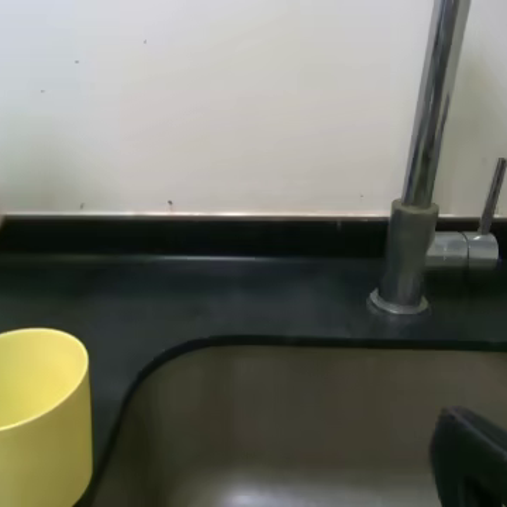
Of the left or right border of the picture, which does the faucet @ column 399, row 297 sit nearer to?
right
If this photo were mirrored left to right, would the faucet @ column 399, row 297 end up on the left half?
yes
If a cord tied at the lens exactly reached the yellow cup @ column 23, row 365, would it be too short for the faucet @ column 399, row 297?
yes
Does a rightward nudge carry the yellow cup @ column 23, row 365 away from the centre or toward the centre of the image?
toward the centre
